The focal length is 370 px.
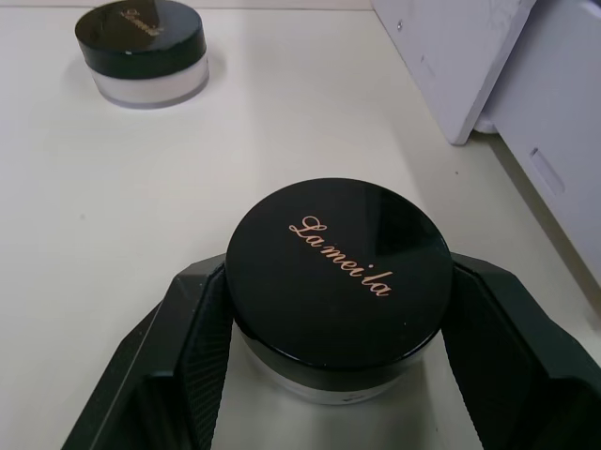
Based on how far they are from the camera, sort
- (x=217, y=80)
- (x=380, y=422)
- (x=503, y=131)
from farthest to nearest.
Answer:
(x=217, y=80), (x=503, y=131), (x=380, y=422)

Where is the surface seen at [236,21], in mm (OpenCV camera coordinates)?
(-39, -124, 226)

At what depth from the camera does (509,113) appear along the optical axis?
0.444 feet

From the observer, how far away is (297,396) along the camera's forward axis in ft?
0.304

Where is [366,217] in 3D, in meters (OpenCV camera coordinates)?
(0.016, -0.001, 0.087)

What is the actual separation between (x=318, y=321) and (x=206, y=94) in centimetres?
14.4

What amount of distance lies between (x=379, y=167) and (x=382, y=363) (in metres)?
0.099

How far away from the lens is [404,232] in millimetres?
84

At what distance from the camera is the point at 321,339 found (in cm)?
6.9

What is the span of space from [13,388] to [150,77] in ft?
0.400

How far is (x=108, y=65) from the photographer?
0.153 m

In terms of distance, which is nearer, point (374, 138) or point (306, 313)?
point (306, 313)

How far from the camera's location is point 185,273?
0.079 m

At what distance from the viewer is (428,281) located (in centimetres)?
7.6

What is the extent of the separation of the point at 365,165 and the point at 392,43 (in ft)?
0.349

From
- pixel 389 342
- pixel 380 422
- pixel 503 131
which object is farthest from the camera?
pixel 503 131

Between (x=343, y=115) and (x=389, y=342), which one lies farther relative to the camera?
(x=343, y=115)

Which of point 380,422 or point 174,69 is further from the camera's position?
point 174,69

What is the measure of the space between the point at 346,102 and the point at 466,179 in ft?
0.224

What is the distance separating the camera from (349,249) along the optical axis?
3.21 inches

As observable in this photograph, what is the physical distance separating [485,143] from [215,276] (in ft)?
0.449

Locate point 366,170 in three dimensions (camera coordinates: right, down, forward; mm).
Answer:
(27, -21, 150)

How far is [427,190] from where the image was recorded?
0.469ft
